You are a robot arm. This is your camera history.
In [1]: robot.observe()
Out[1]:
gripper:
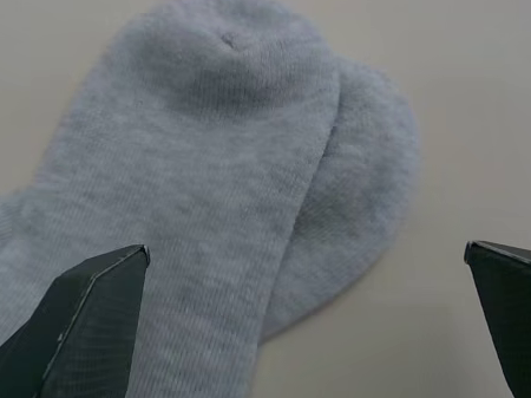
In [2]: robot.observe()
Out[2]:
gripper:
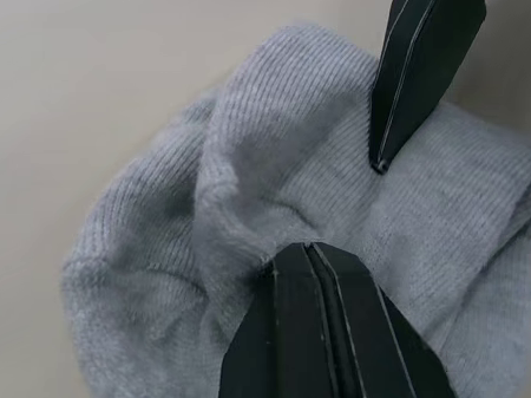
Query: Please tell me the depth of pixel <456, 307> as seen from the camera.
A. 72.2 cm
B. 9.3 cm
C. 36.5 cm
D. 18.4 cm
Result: B
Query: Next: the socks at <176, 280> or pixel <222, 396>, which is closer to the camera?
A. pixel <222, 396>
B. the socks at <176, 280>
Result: A
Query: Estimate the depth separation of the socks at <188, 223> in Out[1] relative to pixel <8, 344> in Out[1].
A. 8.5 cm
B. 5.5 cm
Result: B
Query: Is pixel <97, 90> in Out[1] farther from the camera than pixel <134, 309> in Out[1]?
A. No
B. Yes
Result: B
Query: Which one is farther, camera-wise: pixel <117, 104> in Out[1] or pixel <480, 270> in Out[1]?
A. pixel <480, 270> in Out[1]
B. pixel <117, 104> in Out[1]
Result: B
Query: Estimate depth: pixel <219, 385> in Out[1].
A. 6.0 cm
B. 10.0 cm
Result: B
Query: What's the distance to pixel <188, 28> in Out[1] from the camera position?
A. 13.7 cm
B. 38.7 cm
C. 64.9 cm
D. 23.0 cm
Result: A
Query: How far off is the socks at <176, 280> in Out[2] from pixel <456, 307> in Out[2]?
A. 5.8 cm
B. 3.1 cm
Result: A
